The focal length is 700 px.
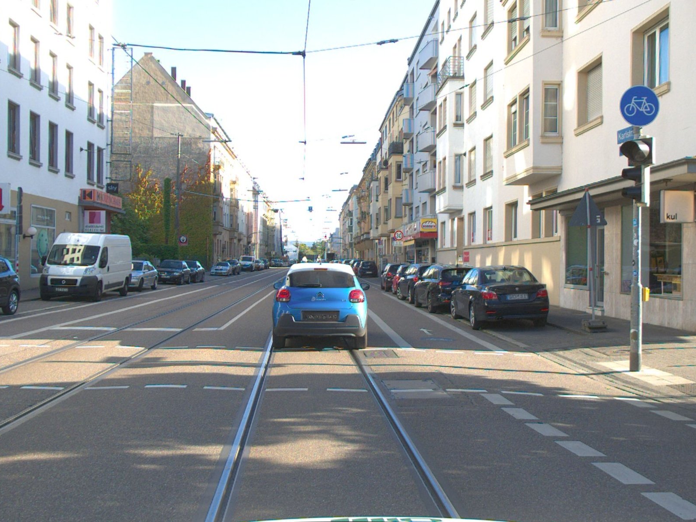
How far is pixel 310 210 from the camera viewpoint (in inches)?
2327

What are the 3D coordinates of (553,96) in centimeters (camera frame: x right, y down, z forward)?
(671, -511, 2283)

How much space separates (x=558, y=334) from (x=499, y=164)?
52.4 feet

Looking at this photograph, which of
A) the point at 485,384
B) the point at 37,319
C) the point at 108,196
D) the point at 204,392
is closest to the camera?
the point at 204,392

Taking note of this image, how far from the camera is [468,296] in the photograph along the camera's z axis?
16771 mm

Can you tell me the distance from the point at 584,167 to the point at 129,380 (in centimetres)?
1577

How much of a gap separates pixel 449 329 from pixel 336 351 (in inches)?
222

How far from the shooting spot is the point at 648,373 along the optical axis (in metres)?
10.2

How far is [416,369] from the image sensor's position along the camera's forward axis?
10076mm

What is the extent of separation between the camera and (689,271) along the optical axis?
14807 mm

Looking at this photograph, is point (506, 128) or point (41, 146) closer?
point (506, 128)

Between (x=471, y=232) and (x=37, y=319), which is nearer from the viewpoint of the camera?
(x=37, y=319)

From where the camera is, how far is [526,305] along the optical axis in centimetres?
1649

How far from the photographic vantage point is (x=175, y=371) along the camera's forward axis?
968 cm

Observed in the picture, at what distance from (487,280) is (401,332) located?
2.69 meters

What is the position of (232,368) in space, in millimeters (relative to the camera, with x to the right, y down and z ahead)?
(-1659, 1466, 10082)

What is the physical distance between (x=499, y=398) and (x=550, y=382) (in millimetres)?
1726

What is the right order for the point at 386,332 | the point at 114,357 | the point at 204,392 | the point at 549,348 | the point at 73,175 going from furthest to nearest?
the point at 73,175
the point at 386,332
the point at 549,348
the point at 114,357
the point at 204,392

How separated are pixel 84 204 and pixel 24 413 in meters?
30.9

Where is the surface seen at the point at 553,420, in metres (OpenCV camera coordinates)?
(2.05, 1.52, 7.02)

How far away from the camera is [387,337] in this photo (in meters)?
14.5

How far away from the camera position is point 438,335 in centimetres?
1526

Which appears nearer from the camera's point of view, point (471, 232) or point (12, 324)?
point (12, 324)
